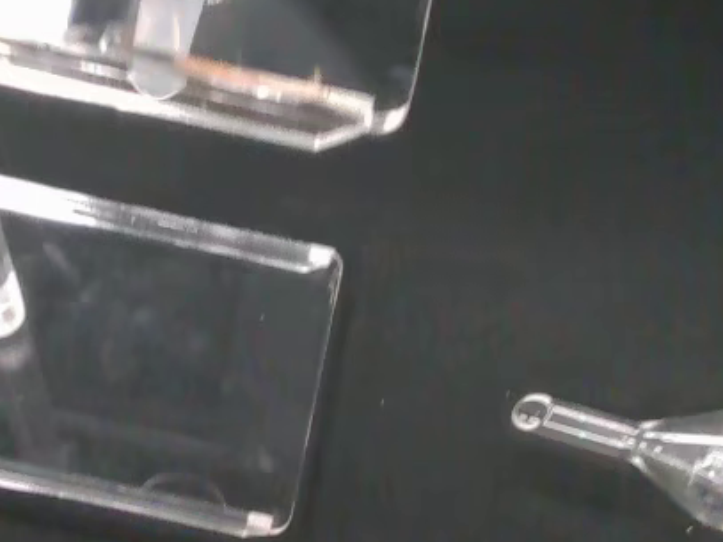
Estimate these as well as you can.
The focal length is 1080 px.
Tell me the distance between the camera and the stem at (173, 0).
(A) 11.2 cm (B) 23.3 cm (C) 7.8 cm (D) 16.1 cm
Answer: D
Please give distance of pixel (174, 315) from the stem at (173, 0).
(A) 27.1 cm (B) 12.6 cm (C) 39.8 cm (D) 18.5 cm
Answer: D
Camera distance of pixel (230, 196)?
(A) 60.1 cm (B) 36.1 cm
Answer: B
Camera distance of pixel (174, 315)?
(A) 62.4 cm (B) 33.6 cm (C) 18.1 cm
Answer: B
is pixel (290, 288) further away than 70 cm from cam
(A) Yes (B) No
Answer: B
What's the depth to pixel (649, 240)?
(A) 37.6 cm (B) 24.4 cm
Answer: A
Checking: how far is pixel (569, 294) from my camera right now?
(A) 51.9 cm (B) 36.1 cm (C) 74.7 cm (D) 107.4 cm
Answer: B
Please report the distance between the lens and pixel (107, 301).
(A) 33.5 cm (B) 15.7 cm
Answer: A
